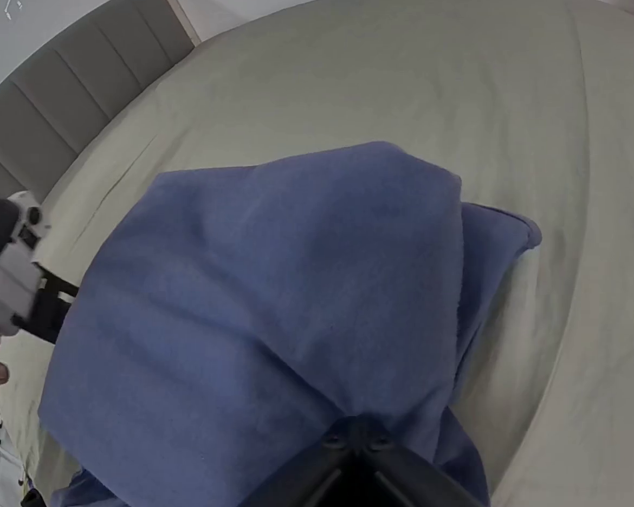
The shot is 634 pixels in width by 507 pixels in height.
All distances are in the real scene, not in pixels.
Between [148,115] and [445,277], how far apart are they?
0.606 m

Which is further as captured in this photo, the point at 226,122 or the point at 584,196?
the point at 226,122

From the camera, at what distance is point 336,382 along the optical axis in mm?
101

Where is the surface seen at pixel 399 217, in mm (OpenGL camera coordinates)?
(32, 14, -117)

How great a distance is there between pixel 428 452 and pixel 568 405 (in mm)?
58

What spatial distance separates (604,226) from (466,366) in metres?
0.106

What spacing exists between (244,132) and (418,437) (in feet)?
0.894

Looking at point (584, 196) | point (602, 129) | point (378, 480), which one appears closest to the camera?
point (378, 480)

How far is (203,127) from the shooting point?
1.059ft

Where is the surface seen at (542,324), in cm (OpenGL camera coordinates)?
(9.0, -2.7, -9.9)

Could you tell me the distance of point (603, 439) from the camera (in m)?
0.064

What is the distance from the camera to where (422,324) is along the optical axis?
100 mm

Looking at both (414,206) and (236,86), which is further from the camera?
(236,86)

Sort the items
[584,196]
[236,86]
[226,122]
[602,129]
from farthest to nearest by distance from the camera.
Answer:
[236,86]
[226,122]
[602,129]
[584,196]

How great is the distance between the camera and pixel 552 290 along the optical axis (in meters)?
0.104

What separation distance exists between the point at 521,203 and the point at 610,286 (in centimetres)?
6.1

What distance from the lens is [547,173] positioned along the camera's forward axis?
5.44 inches

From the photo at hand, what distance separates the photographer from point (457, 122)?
0.604ft

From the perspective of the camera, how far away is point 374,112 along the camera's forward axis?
0.218m

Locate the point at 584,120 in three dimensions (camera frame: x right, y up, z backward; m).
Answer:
(0.185, 0.105, -0.152)

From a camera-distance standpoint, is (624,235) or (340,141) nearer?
(624,235)

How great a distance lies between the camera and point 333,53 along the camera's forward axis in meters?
0.334

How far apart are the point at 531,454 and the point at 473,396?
3.3cm
